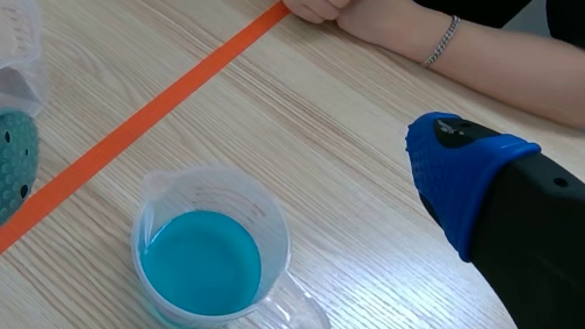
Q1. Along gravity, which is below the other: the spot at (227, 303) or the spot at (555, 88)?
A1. spot at (227, 303)

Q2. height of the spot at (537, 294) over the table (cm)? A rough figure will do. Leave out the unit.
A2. 28

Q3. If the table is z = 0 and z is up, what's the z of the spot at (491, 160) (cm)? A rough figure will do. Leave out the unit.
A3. 28

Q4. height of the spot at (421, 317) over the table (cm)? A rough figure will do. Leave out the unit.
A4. 0

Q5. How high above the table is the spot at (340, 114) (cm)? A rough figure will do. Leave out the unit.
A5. 0

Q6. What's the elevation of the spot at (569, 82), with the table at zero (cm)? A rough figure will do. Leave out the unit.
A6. 6

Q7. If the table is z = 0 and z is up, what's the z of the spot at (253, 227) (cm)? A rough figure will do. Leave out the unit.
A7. 4

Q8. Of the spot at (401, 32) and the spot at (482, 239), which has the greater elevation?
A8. spot at (482, 239)

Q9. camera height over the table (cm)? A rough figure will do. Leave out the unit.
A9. 34

